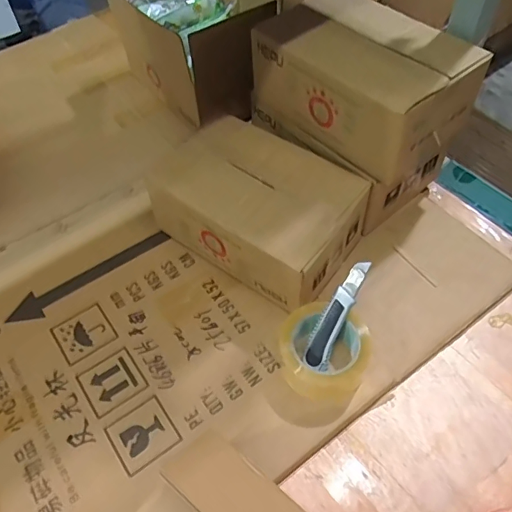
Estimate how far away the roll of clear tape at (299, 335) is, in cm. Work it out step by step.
Edges: (326, 302), (326, 401)
Actual size parallel to the image plane ≈ 12.1 cm
Apparent size = 401 - 302 = 99 px
Focal length ≈ 480 px
Depth = focal length * actual size / apparent size = 480 * 12.1 / 99 = 58.7 cm
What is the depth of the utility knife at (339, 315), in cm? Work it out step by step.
Edges: (359, 262), (313, 369)
Actual size parallel to the image plane ≈ 14.1 cm
Apparent size = sqrt((359 - 313)^2 + (369 - 262)^2) = 116 px
Depth = focal length * actual size / apparent size = 480 * 14.1 / 116 = 58.3 cm
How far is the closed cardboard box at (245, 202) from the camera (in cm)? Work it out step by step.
Edges: (171, 153), (345, 261)
Actual size parallel to the image plane ≈ 28.8 cm
Apparent size = sqrt((345 - 171)^2 + (261 - 153)^2) = 205 px
Depth = focal length * actual size / apparent size = 480 * 28.8 / 205 = 67.4 cm
